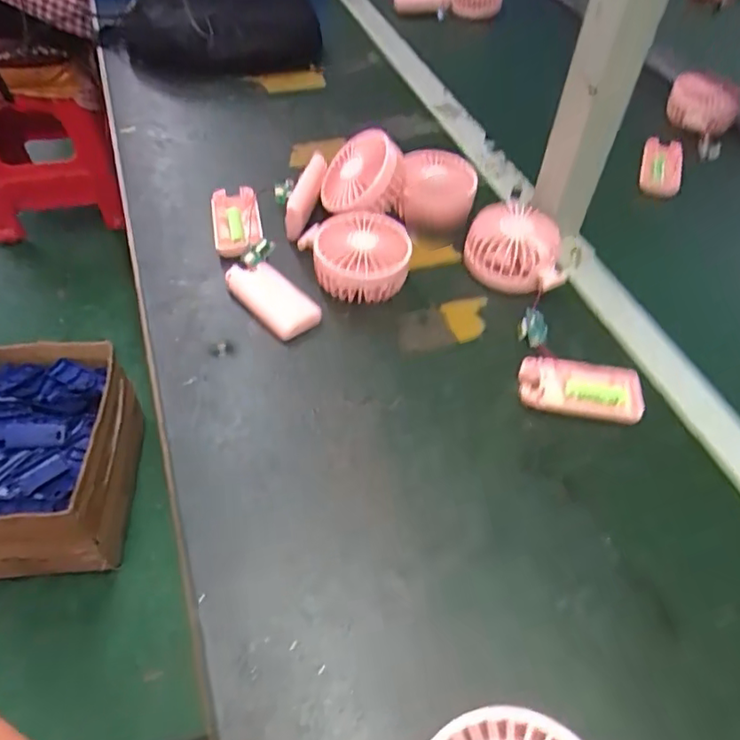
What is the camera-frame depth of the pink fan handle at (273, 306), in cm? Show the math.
Edges: (235, 263), (307, 331)
Real size across the view ≈ 8.7 cm
Size in the image = √((307 - 235)² + (331 - 263)²) = 99 px
Focal length ≈ 590 px
Depth = focal length × real size / size in the image = 590 × 8.7 / 99 = 51.8 cm
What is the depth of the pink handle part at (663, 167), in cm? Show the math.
Edges: (658, 137), (658, 197)
Real size across the view ≈ 7.5 cm
Size in the image = 197 - 137 = 60 px
Depth = focal length × real size / size in the image = 590 × 7.5 / 60 = 73.8 cm
